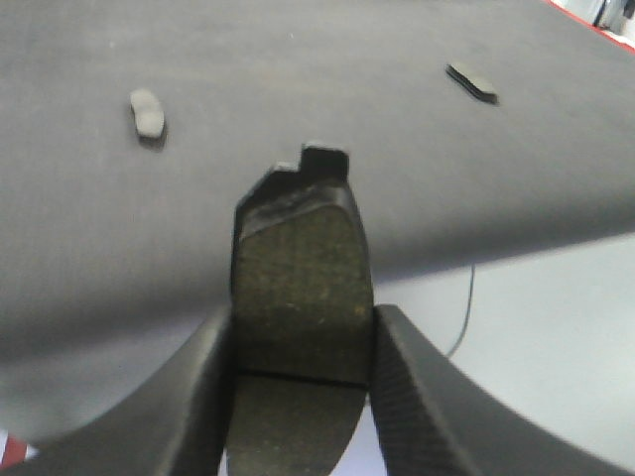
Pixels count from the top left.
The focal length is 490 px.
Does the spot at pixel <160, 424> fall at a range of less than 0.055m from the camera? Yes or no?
no
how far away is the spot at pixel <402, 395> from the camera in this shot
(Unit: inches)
3.4in
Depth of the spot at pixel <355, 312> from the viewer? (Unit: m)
0.110m
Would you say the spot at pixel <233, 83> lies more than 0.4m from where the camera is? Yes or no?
yes
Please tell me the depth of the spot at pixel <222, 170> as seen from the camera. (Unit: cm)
54.1cm
